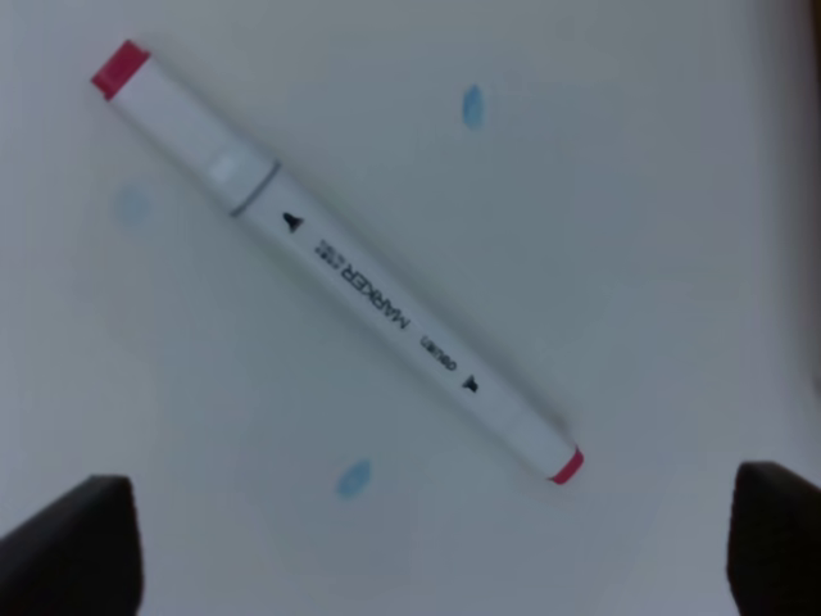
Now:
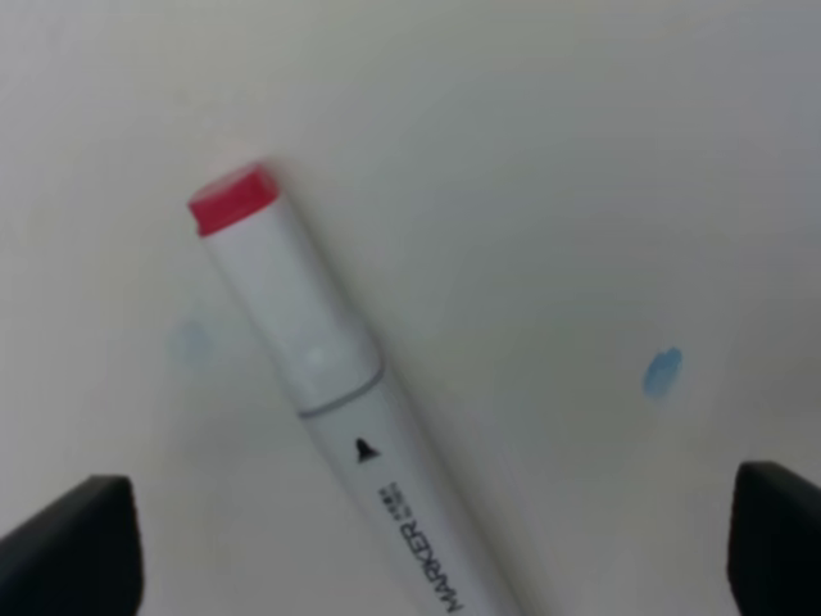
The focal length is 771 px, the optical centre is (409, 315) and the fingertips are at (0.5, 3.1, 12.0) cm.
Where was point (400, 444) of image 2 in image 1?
[316, 211]
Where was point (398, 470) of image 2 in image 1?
[322, 230]
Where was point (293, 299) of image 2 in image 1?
[190, 125]
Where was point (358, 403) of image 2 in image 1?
[271, 187]
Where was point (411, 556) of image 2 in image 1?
[356, 292]
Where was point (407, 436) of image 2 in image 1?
[317, 202]
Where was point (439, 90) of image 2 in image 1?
out of view
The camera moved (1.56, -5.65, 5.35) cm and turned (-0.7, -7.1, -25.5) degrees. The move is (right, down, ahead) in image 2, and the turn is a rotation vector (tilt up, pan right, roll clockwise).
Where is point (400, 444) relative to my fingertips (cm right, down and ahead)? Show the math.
Same point in image 1: (316, 211)
Lens distortion: small
Without the rotation = (316, 211) rotated by (0.7, 7.1, 25.5) degrees = (464, 193)
Parallax in y = 193 - 444 = -251 px
Pixels from centre = 193 - 315 = -122 px
Depth = (focal length · move down - pixels from centre · move ahead) / parallax = (771 · (-5.65) - (-122) · 5.35) / (-251) = (-4356.15 - (-652.7)) / (-251) = -3703.45 / (-251) = 14.8 cm
Right of the camera = (x - centre x) · depth / focal length = (400 - 409) · 14.8 / 771 = -0.2 cm
Down from the camera = (y - centre y) · depth / focal length = (444 - 315) · 14.8 / 771 = 2.5 cm
Offset = (right, down, depth) - fingertips = (-0.2, 2.5, 14.8) - (0.5, 3.1, 12.0) = (-0.7, -0.6, 2.8) cm
Between the fingers? no
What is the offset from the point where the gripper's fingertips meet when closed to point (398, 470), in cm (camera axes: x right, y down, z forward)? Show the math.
Same point in image 1: (322, 230)
Lens distortion: small
Without the rotation = (322, 230) rotated by (0.7, 7.1, 25.5) degrees = (462, 213)
Parallax in y = 213 - 470 = -257 px
Pixels from centre = 213 - 315 = -102 px
Depth = (focal length · move down - pixels from centre · move ahead) / parallax = (771 · (-5.65) - (-102) · 5.35) / (-257) = (-4356.15 - (-545.7)) / (-257) = -3810.45 / (-257) = 14.8 cm
Right of the camera = (x - centre x) · depth / focal length = (398 - 409) · 14.8 / 771 = -0.2 cm
Down from the camera = (y - centre y) · depth / focal length = (470 - 315) · 14.8 / 771 = 3.0 cm
Offset = (right, down, depth) - fingertips = (-0.2, 3.0, 14.8) - (0.5, 3.1, 12.0) = (-0.7, -0.1, 2.8) cm
Between the fingers? no
